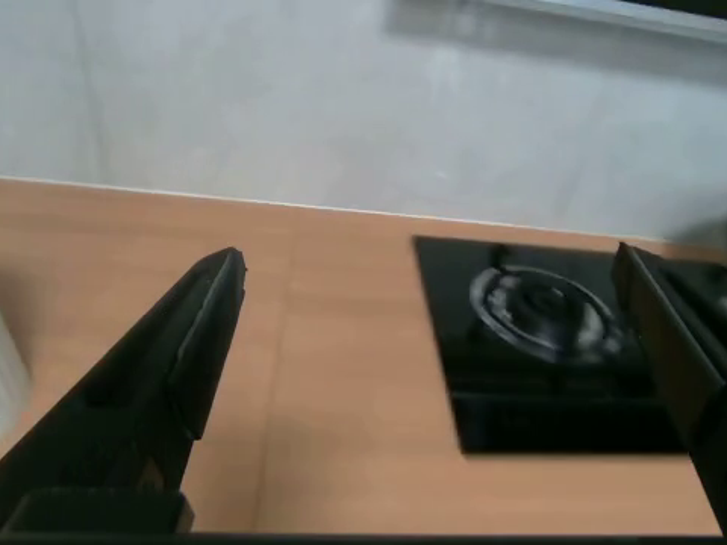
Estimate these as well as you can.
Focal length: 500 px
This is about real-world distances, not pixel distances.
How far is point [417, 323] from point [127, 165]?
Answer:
53.6 cm
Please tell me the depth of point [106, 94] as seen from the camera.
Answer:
75.4 cm
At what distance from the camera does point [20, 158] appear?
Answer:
81.3 cm
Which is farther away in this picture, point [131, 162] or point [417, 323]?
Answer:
point [131, 162]
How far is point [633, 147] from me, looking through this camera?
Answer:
83.0 cm
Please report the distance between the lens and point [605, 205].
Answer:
91.3 cm
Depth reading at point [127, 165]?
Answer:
82.1 cm
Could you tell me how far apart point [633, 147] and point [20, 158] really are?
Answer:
101.3 cm
